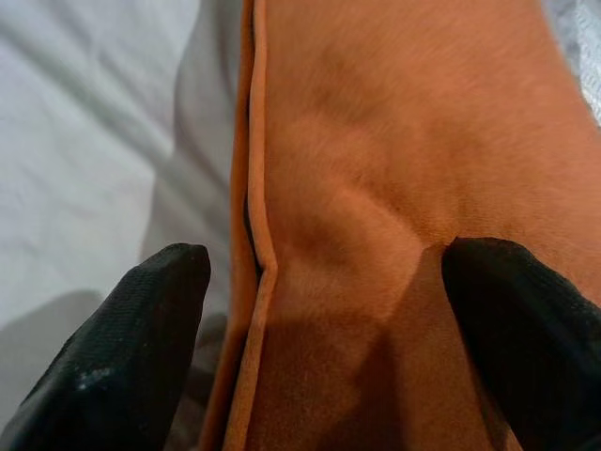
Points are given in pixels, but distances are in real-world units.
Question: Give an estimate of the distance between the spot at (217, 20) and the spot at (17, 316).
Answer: 17.7 cm.

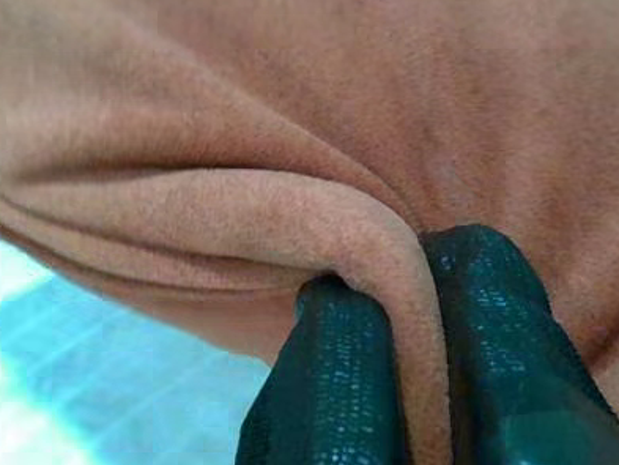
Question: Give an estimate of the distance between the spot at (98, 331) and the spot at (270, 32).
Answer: 33.3 cm.

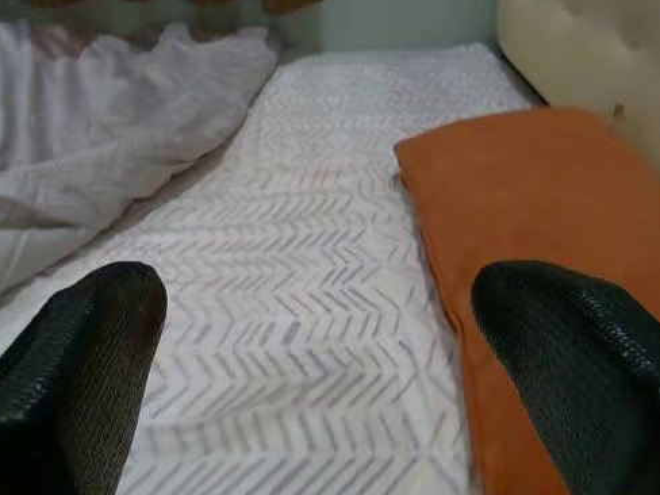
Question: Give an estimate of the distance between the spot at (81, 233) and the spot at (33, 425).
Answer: 57.0 cm.

